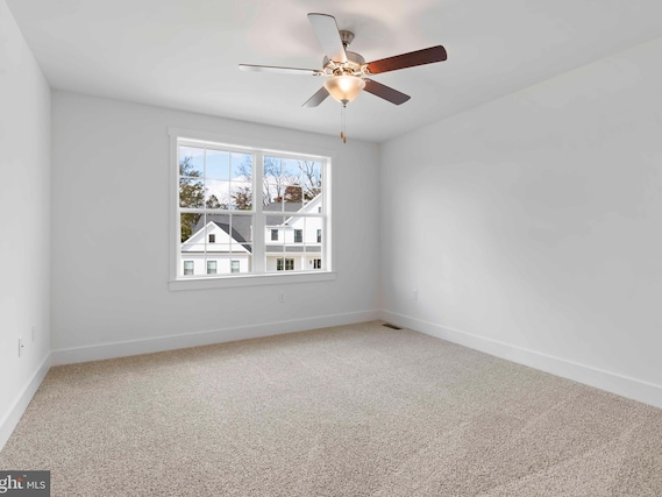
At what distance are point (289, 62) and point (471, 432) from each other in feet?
9.25

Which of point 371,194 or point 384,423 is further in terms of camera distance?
point 371,194

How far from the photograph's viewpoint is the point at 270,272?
4523 mm

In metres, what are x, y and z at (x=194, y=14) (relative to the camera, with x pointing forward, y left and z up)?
(2.29, 0.81, 1.40)

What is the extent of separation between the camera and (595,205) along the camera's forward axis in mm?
2841

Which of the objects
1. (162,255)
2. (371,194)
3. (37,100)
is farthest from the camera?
(371,194)

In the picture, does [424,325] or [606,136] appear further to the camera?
[424,325]

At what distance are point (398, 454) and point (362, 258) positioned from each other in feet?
10.7

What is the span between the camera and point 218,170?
434cm

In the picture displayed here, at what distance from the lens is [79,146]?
353 centimetres

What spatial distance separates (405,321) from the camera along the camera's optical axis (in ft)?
15.6

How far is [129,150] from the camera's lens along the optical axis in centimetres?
373

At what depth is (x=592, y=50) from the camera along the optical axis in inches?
104

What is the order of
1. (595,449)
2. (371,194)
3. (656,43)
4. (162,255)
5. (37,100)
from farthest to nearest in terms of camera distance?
(371,194), (162,255), (37,100), (656,43), (595,449)

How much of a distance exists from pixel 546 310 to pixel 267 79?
3.07 meters

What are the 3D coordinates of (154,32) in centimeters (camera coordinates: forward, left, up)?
(249, 114, 140)

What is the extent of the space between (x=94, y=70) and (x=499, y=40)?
3.04 meters

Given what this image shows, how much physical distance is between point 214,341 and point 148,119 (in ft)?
7.79

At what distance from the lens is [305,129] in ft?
15.0

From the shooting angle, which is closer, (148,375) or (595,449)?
(595,449)

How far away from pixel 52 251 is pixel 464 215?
3938mm

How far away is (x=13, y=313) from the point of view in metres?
2.38

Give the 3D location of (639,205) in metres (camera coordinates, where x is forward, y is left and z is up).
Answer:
(2.59, -2.17, 0.30)
